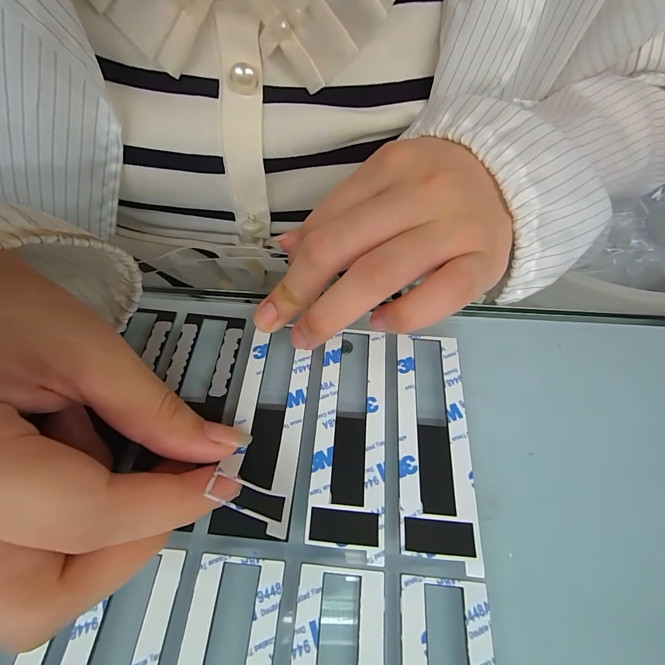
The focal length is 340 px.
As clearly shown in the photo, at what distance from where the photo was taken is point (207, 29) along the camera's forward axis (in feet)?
0.53

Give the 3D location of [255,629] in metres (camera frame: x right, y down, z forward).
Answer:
(-0.024, 0.091, 0.101)

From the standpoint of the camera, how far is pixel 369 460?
0.13 meters

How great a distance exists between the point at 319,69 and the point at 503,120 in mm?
91

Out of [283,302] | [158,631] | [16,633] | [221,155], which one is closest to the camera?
[16,633]

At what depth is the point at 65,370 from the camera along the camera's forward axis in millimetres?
97

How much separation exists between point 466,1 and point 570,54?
0.310 feet

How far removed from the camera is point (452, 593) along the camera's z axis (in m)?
0.11

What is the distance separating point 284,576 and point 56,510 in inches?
2.75

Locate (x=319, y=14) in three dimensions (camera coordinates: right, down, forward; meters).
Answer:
(-0.006, -0.140, 0.152)

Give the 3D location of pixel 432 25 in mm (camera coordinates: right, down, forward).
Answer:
(47, -143, 162)

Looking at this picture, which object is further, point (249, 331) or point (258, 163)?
point (258, 163)

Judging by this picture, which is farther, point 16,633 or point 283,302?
point 283,302

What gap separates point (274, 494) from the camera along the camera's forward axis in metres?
0.11

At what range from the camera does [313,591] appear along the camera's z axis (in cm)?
10.7

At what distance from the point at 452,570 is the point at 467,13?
0.22 metres

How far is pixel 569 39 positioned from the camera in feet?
0.62

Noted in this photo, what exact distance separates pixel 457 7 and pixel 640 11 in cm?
10.5

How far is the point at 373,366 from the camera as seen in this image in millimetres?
149

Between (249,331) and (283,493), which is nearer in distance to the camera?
(283,493)

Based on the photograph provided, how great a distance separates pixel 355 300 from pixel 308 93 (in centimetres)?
13.1

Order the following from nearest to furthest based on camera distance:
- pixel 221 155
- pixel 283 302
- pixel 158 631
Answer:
pixel 158 631 < pixel 283 302 < pixel 221 155

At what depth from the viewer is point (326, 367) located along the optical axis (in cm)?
14.8
